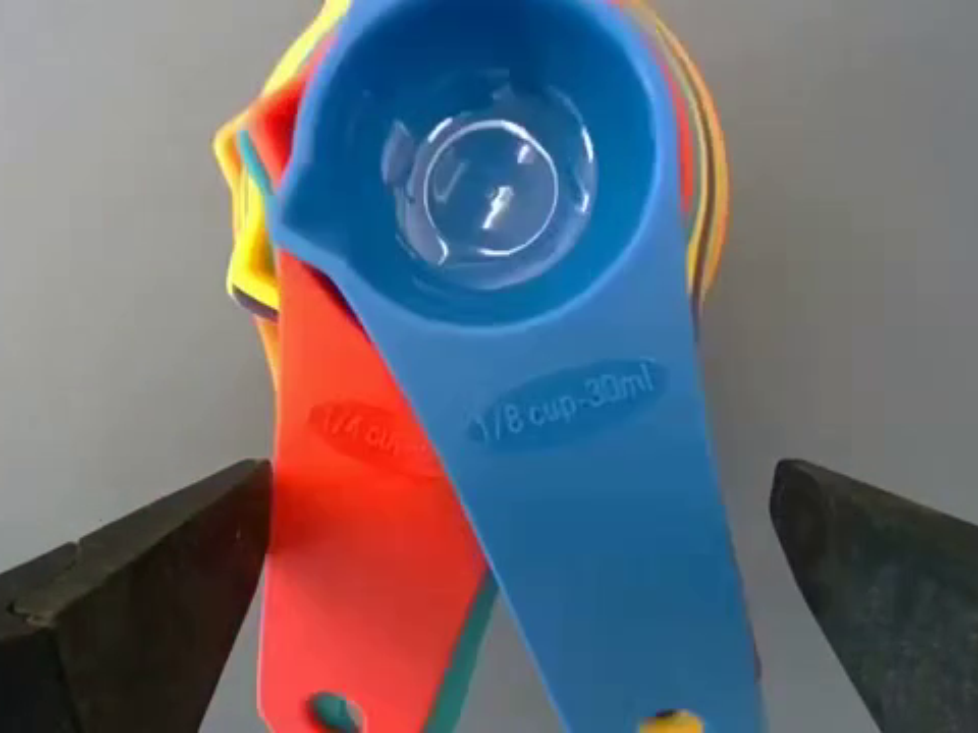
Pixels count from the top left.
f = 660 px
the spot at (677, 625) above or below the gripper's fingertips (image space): below
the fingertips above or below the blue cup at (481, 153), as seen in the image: below
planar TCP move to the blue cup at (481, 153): 0.8 cm left, 5.3 cm up
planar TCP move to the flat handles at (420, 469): 1.7 cm left, 0.7 cm up
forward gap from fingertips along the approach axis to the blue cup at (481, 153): 0.6 cm
